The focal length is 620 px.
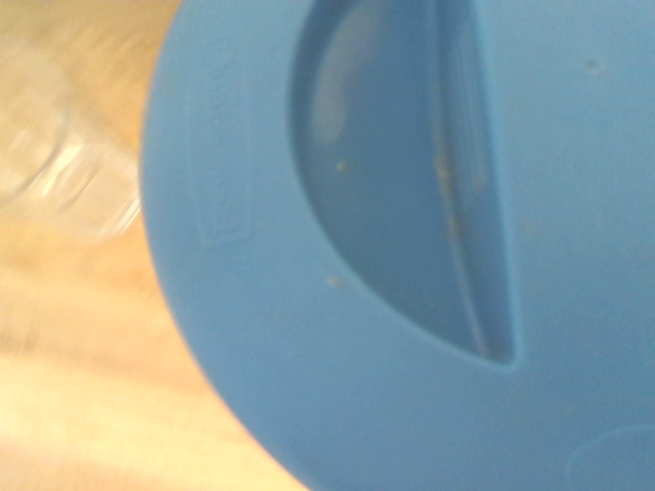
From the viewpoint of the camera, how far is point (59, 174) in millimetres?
416

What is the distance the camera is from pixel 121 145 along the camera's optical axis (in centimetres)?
42.5

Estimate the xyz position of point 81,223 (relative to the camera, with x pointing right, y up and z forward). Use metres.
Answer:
(-0.164, 0.011, 0.414)

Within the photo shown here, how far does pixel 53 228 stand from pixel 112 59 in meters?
0.125

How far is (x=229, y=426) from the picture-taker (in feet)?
1.280

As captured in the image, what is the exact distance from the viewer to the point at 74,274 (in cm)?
41.1

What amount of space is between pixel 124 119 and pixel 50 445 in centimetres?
21.8

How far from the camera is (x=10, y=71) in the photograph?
429 mm

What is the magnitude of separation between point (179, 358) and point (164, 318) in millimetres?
28

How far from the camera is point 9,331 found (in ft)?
1.335

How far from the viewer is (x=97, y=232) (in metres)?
0.414

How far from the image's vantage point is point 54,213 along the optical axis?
41.5 cm

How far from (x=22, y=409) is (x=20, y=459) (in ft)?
0.100

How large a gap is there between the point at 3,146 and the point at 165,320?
15.1 cm

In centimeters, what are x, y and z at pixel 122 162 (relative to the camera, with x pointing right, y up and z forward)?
(-14.0, 5.3, 42.3)

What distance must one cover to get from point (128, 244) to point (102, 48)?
0.143 m

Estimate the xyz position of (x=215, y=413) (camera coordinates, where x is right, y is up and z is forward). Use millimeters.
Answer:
(-71, -109, 392)

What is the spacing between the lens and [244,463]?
0.385 metres
